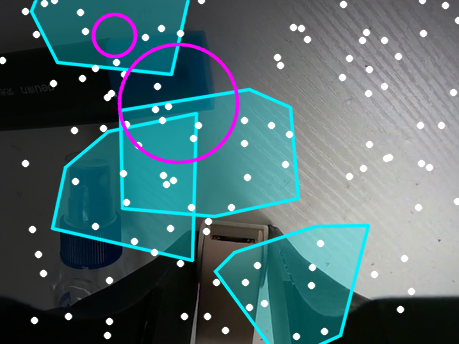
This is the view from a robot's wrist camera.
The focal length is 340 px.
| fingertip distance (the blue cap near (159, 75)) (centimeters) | 7.3 |
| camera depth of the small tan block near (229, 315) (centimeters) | 12.6 |
